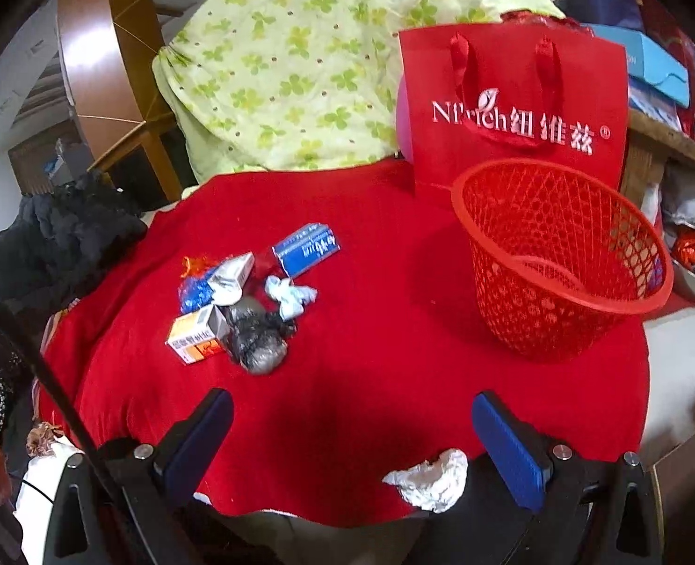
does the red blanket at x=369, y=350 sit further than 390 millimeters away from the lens Nope.
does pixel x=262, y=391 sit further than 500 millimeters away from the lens Nope.
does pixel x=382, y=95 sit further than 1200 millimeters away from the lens Nope.
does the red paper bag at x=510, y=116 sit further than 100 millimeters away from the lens Yep.
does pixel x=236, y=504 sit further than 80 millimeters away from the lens Yep.
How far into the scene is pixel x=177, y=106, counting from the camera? 35.0 inches.
